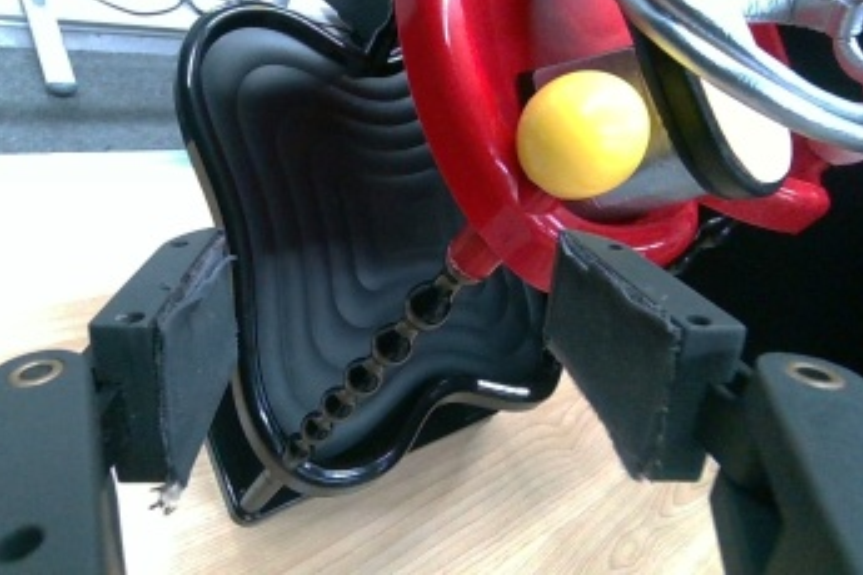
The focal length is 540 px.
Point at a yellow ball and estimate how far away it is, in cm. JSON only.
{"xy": [584, 118], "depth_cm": 12.8}
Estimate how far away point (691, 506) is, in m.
0.56
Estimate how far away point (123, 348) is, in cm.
7.2
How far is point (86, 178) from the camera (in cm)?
48.0
